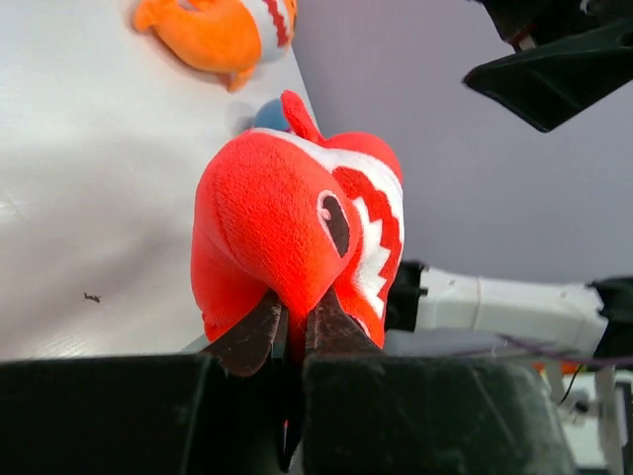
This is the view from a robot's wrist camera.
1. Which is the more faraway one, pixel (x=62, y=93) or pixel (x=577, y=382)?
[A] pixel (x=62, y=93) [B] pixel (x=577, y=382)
[B] pixel (x=577, y=382)
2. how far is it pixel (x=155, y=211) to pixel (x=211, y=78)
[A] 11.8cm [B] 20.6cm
[B] 20.6cm
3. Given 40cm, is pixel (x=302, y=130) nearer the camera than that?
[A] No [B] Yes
[B] Yes
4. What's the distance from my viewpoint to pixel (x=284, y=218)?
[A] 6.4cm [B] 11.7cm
[B] 11.7cm
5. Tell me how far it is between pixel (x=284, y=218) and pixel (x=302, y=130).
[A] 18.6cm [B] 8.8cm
[B] 8.8cm
